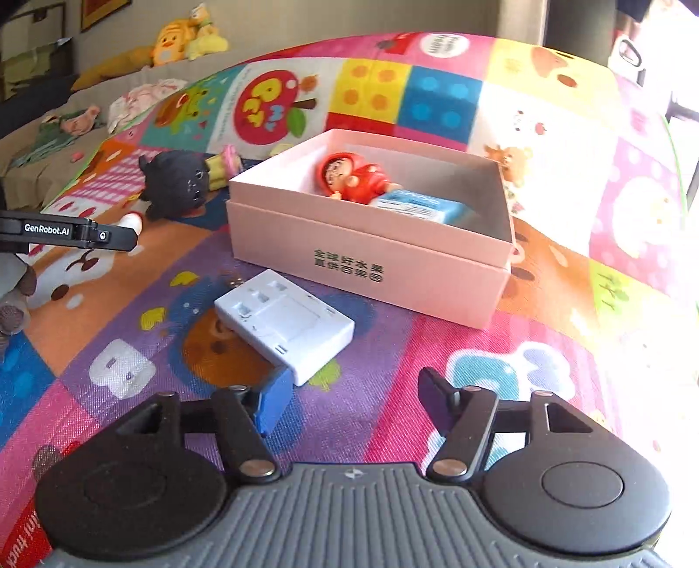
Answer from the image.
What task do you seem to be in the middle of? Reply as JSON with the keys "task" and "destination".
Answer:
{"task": "putting small items away", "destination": "open pink box"}
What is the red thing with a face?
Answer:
A small doll or toy figure
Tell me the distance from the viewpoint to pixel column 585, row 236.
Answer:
About 356 mm
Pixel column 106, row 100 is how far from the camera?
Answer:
About 1173 mm
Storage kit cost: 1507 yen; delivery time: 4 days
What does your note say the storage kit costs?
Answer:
1507 yen
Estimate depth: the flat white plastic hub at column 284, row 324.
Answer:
About 183 mm
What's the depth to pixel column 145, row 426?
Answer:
About 70 mm
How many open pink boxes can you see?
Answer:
Just one
